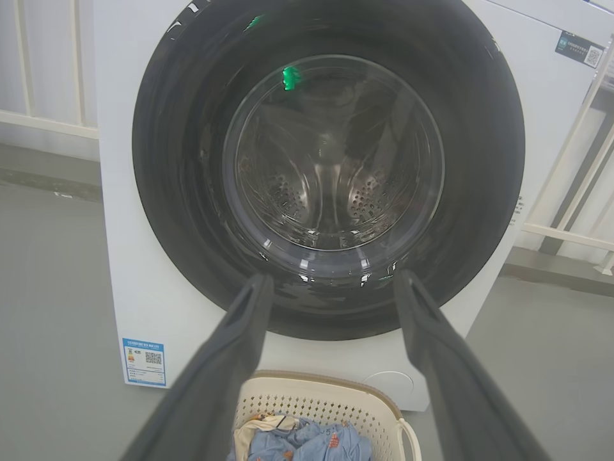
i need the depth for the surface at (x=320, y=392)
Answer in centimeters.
53 cm.

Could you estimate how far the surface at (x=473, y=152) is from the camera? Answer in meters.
0.38 m.

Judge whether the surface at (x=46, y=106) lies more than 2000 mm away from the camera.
No.

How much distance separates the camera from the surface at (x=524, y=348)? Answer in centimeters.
90 cm.

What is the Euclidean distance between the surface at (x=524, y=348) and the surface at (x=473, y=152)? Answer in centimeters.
86 cm.

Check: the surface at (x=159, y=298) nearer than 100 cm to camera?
Yes.

